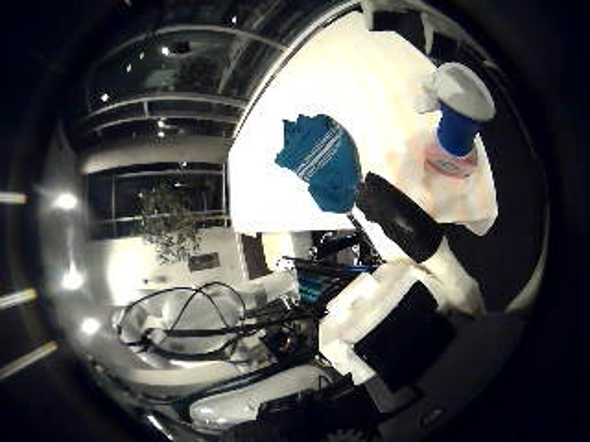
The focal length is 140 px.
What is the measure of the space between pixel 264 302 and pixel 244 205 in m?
0.858

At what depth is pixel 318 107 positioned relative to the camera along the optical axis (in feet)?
1.411

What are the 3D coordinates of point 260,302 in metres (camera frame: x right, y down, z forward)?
(-0.113, 0.294, 0.426)

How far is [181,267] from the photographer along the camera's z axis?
2373mm

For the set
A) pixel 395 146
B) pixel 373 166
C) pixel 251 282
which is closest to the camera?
pixel 395 146

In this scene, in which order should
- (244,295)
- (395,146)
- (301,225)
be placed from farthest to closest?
(301,225) > (244,295) > (395,146)

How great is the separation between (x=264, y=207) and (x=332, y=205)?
20.91 inches

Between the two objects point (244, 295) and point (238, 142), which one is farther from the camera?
point (238, 142)

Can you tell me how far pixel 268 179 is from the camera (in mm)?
760

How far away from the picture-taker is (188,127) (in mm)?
2974

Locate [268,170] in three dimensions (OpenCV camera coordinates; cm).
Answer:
(-14.3, -26.6, 75.1)

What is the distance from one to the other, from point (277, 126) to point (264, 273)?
9.207 feet

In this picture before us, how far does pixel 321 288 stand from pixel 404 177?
389mm

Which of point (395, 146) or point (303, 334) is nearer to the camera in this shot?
point (395, 146)

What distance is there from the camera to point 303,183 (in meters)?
0.536

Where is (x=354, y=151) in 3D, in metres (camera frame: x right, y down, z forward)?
(0.168, -0.182, 0.343)

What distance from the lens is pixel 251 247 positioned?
3088 mm

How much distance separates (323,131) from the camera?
1.273 ft

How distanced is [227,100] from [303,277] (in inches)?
118.06

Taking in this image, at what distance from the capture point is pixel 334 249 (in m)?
0.544

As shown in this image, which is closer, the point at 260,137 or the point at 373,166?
the point at 373,166

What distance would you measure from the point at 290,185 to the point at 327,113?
1.060 feet

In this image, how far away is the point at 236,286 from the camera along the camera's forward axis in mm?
422
